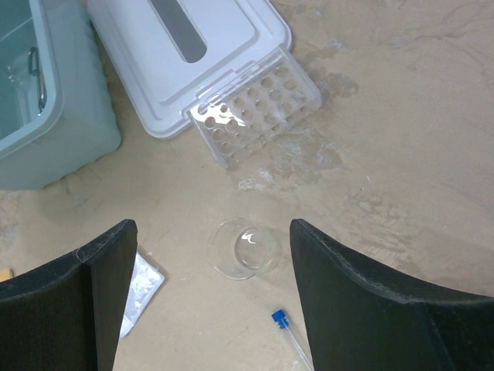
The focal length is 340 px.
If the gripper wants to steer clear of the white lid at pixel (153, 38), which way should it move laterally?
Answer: Right.
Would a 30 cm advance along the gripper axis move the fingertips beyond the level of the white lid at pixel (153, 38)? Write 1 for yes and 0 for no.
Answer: 0
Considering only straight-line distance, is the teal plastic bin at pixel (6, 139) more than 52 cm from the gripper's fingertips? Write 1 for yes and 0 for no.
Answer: 0
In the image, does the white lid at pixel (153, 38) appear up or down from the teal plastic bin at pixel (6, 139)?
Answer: Up.
